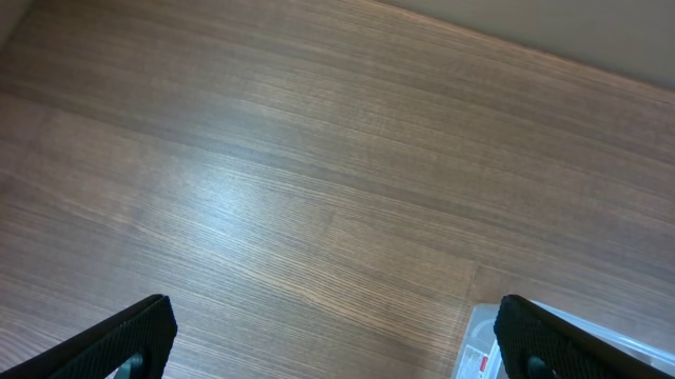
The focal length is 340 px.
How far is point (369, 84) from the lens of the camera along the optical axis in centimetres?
41.7

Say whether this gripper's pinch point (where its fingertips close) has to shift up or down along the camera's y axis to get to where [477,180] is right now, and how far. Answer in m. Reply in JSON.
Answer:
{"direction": "up", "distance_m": 0.045}

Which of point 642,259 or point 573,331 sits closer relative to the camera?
point 573,331

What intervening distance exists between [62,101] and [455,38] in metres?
0.496

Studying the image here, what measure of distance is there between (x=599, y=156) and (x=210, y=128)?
0.455m

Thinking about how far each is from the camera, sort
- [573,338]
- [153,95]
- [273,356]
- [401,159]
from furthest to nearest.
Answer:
1. [153,95]
2. [401,159]
3. [273,356]
4. [573,338]

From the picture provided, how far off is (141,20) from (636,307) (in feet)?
2.203

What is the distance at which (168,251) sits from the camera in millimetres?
374

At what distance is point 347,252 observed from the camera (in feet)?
1.215

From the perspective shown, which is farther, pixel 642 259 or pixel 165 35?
pixel 165 35

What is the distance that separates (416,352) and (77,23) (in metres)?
0.580

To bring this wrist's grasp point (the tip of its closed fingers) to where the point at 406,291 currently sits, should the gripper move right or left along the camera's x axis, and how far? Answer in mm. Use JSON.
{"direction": "right", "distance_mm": 73}

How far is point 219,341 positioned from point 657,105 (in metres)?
0.567

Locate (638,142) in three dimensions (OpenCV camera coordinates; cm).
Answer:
(35.0, -5.6, 39.3)

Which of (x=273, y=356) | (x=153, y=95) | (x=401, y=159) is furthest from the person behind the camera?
(x=153, y=95)

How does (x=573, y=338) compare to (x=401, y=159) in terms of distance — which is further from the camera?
(x=401, y=159)

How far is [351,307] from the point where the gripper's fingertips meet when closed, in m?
0.276

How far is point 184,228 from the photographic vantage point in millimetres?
379

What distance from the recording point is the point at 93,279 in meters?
0.368

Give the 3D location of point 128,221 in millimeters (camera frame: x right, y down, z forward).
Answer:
(-236, 35, 383)

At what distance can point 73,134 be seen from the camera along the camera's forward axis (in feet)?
1.343

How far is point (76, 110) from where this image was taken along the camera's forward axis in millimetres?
417

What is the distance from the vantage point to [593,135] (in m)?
0.397

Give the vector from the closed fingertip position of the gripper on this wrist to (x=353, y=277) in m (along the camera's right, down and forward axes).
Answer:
(0.018, 0.059, 0.269)

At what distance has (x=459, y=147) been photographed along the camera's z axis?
0.396m

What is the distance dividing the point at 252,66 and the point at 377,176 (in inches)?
8.19

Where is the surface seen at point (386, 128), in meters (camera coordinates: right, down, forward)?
(0.058, -0.073, 0.403)
